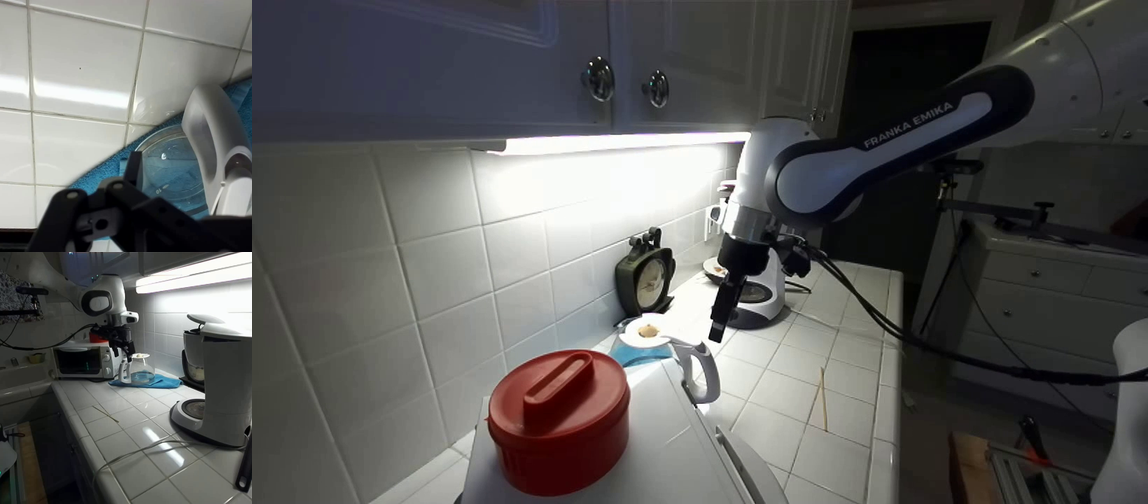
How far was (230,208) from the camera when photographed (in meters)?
0.188

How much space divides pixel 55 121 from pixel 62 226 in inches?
9.56

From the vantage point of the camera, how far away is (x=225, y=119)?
20.6 cm

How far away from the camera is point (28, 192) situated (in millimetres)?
383

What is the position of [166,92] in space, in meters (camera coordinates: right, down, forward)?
(0.049, -0.040, 0.302)

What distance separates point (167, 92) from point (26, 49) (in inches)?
6.15

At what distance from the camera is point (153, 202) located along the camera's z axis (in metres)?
0.096

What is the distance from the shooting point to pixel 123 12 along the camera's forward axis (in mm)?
260

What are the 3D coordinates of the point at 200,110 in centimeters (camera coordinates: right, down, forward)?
(7.6, -1.6, 25.6)

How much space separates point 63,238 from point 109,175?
26.7cm

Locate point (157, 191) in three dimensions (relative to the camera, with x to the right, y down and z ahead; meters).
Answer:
(0.046, 0.096, 0.371)

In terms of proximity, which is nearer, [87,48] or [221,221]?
[221,221]

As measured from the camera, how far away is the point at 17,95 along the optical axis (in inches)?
12.18

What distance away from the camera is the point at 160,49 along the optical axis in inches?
10.91

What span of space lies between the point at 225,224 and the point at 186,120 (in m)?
0.197

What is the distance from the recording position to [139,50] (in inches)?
10.98

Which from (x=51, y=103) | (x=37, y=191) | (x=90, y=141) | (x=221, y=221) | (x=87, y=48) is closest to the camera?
(x=221, y=221)

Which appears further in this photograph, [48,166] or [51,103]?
[48,166]

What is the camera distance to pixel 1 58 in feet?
0.947

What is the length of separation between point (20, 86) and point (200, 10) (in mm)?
210

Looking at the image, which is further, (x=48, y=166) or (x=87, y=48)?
(x=48, y=166)

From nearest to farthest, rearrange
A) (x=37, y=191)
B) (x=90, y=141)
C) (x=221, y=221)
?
(x=221, y=221), (x=90, y=141), (x=37, y=191)

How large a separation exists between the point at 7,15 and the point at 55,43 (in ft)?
0.154
